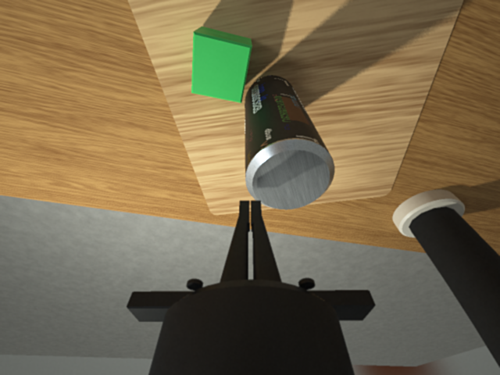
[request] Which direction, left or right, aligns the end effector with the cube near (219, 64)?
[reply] Left
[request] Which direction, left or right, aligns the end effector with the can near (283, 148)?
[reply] Right
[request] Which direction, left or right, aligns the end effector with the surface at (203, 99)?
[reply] Left
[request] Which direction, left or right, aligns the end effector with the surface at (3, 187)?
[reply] Left
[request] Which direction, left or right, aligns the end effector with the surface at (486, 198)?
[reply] Right
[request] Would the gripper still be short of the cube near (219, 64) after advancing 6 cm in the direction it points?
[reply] Yes
